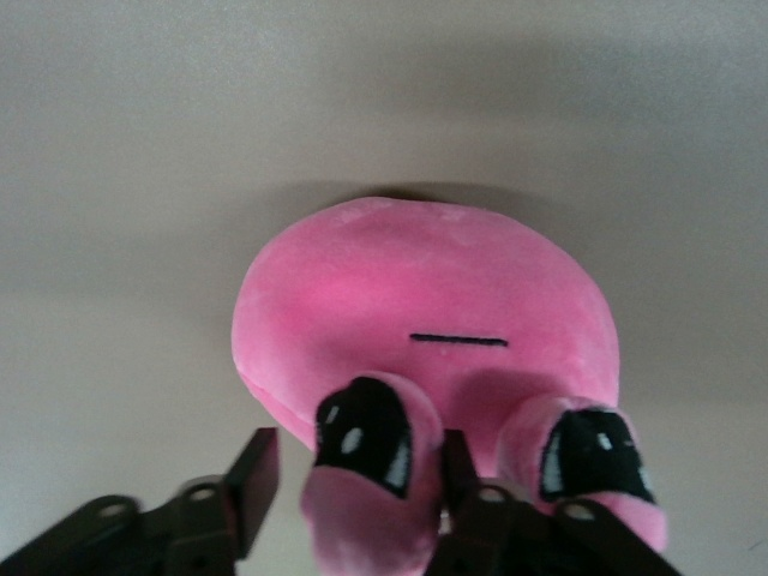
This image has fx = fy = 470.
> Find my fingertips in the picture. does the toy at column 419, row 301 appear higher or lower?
In the picture, the toy at column 419, row 301 appears higher than the fingertips.
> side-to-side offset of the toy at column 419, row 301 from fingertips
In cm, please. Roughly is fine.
Should be 2 cm to the right.
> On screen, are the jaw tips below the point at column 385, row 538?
No.
